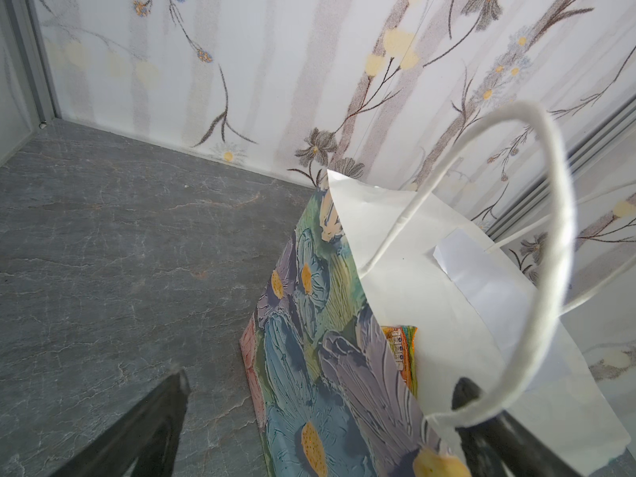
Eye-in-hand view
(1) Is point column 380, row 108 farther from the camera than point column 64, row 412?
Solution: Yes.
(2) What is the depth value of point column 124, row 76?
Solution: 18.6 inches, roughly.
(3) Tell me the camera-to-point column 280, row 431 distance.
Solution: The camera is 9.3 inches from point column 280, row 431.
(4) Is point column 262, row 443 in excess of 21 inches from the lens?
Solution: No.
